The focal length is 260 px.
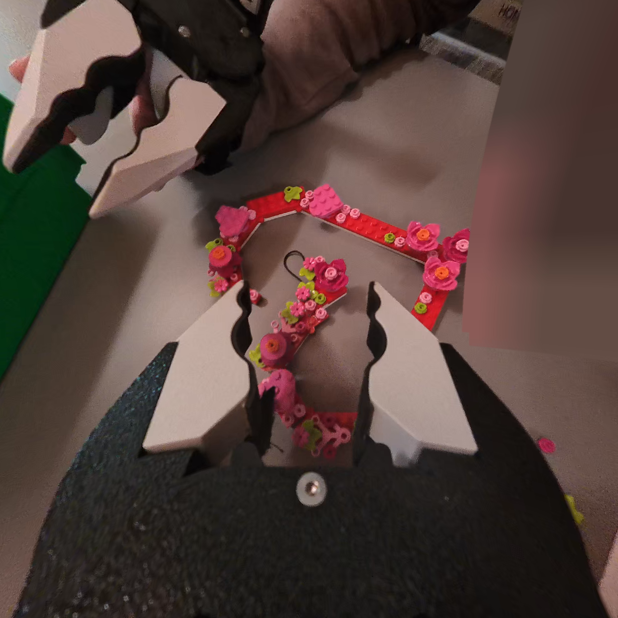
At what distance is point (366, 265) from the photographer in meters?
0.195

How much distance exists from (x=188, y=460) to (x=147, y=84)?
0.220 m

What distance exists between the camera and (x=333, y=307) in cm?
18.7

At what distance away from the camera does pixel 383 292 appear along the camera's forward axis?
12.0cm

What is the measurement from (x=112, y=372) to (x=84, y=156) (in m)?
0.227

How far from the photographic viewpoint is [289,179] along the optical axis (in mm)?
228

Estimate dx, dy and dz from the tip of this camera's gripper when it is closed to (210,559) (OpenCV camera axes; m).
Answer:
(-0.016, 0.055, -0.111)

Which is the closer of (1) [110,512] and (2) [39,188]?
(1) [110,512]

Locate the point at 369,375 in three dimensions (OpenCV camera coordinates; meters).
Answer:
(0.018, 0.020, 0.079)

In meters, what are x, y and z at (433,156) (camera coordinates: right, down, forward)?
(0.107, -0.131, 0.222)

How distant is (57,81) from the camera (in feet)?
0.379

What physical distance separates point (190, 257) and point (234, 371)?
163 mm

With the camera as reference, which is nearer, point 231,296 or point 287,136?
point 231,296

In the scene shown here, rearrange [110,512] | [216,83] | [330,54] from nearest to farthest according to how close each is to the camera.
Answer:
[110,512] → [216,83] → [330,54]

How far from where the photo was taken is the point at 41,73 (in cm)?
11.3

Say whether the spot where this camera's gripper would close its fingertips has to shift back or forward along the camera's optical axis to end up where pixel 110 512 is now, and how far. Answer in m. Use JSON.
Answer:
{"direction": "back", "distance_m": 0.103}

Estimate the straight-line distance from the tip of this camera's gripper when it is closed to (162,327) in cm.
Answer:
12.0

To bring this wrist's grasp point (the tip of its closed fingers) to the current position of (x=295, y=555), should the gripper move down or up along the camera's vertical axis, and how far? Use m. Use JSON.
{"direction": "down", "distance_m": 0.055}

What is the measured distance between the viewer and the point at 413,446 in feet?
0.205

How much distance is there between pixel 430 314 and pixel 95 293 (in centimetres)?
25.4

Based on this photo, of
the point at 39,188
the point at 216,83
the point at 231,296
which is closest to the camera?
the point at 231,296

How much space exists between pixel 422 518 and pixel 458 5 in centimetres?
39.4

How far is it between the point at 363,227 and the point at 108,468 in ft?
0.628

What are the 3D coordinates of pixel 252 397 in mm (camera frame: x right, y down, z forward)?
(-16, 25, 72)

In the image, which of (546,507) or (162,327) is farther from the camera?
(162,327)

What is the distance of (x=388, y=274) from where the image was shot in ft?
0.628

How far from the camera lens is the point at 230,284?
189 millimetres
